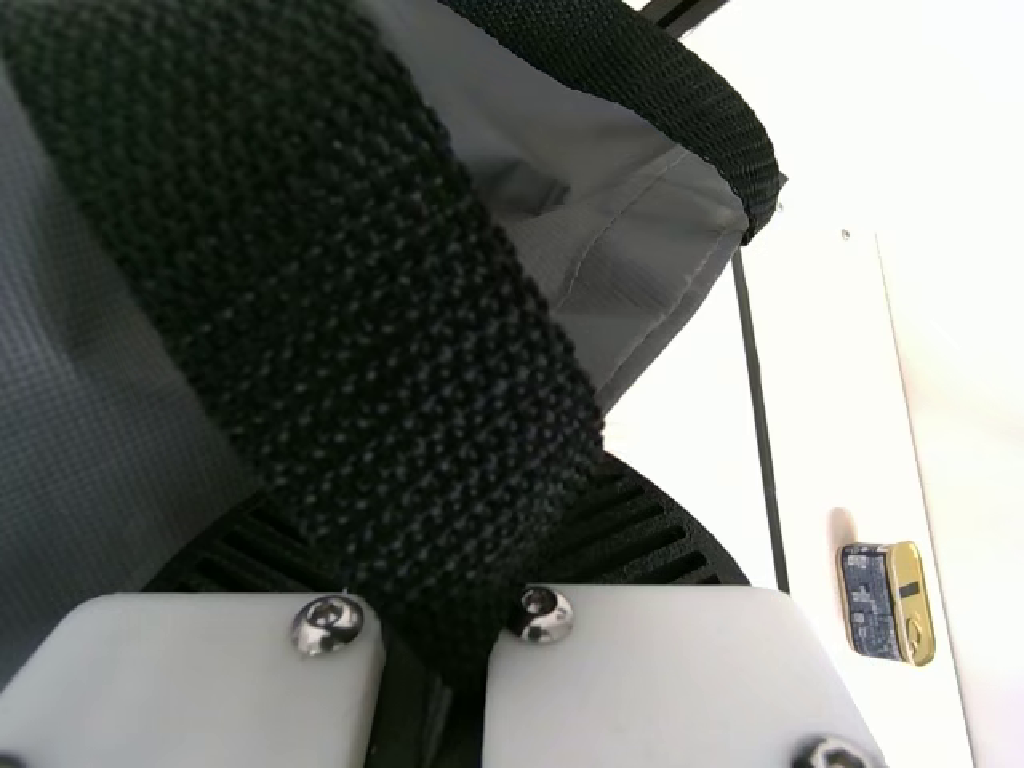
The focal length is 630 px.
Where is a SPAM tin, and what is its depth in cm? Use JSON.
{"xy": [892, 602], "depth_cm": 49.5}
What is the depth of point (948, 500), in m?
0.646
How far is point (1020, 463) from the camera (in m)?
0.600
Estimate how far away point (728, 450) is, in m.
0.482
